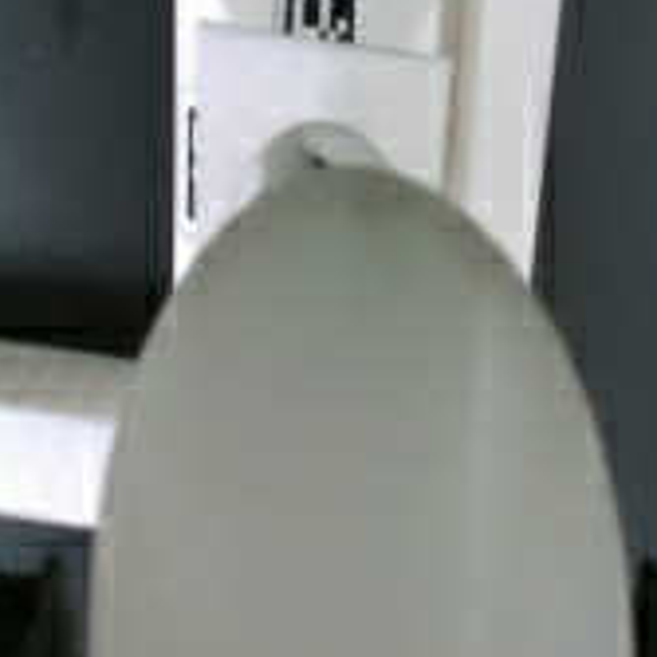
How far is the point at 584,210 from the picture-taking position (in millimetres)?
206

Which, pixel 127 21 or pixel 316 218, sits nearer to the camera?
pixel 316 218

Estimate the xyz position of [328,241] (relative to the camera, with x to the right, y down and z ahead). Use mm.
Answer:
(0, -6, 70)

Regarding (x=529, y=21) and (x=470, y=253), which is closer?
(x=470, y=253)

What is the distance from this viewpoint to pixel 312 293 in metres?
0.070

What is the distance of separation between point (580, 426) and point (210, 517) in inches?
1.62

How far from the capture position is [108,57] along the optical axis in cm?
19.1

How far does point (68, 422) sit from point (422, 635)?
14.1 cm

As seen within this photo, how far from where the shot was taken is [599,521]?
6.9cm

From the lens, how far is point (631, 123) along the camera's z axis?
202mm

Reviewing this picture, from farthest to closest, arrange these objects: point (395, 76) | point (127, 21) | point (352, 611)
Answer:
point (127, 21) > point (395, 76) > point (352, 611)

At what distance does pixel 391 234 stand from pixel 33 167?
16.4 cm

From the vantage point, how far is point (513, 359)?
6.9 centimetres

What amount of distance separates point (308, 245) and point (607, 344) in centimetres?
17.5

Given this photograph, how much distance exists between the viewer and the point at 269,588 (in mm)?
69

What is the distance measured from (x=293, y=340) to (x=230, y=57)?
0.245 feet

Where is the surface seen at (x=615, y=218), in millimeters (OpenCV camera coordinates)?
(94, -20, 207)

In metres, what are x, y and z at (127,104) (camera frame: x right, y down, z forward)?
(-0.064, -0.040, 0.194)

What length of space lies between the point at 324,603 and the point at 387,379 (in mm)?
16

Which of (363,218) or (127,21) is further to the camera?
(127,21)

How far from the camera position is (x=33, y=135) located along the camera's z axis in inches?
7.67

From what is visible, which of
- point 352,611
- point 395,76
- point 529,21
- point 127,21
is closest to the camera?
point 352,611

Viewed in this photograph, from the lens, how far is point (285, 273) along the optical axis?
0.070m
